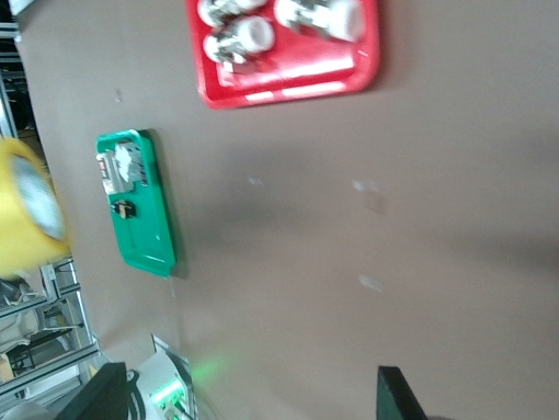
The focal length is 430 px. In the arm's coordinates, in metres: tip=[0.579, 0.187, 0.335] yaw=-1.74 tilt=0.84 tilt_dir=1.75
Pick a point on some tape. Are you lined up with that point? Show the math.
Tape: at (0, 212)
Where the gripper would land, going straight down: (537, 189)
Gap right in the picture ≈ -0.269 m
Gap up in the picture ≈ 0.005 m (as if seen from straight overhead; perspective puts the point's pixel below the landing spot)
Picture right, in the arm's axes = (cos(yaw), sin(yaw)) = (cos(-1.74), sin(-1.74)) = (-0.168, -0.986)
Picture up, in the arm's axes = (-sin(yaw), cos(yaw)) = (0.986, -0.168)
Move = gap right × picture right + gap up × picture up = -0.269 × (-0.168, -0.986) + 0.005 × (0.986, -0.168) = (0.050, 0.264) m
Target = tip + move = (0.579, 0.187) + (0.050, 0.264) = (0.629, 0.451) m
Distance to move = √(0.050² + 0.264²) = 0.269 m
Lined up (within 0.02 m)? 0.269 ≥ 0.02, so no
